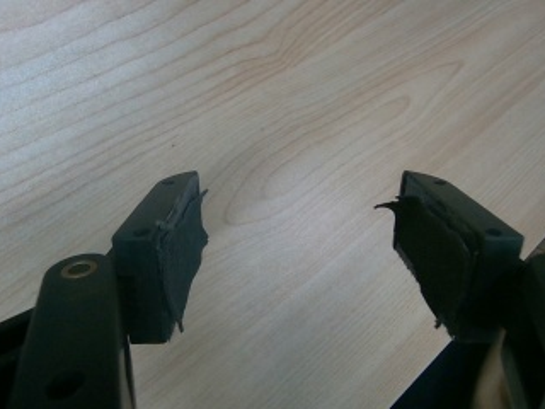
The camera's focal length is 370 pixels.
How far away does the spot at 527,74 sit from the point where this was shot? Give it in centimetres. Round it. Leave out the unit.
24

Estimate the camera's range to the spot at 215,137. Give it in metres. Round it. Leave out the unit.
0.17

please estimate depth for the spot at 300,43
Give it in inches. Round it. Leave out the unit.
7

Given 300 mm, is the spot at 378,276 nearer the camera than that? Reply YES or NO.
YES

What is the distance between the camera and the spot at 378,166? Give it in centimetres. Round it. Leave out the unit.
20

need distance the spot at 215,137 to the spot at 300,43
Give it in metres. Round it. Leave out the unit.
0.07

